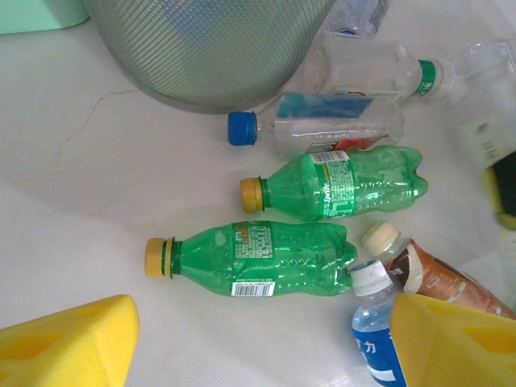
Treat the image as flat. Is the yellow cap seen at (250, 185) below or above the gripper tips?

Above

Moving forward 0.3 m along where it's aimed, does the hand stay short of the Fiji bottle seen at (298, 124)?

No

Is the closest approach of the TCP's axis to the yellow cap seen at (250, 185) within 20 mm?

No

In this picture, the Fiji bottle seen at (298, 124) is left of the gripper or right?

Right

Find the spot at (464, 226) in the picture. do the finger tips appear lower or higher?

Lower

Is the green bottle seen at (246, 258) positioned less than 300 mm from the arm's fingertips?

Yes

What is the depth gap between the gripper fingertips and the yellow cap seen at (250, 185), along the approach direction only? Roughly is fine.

Around 7 in

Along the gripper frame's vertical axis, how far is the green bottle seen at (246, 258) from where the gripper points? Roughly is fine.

3 in down

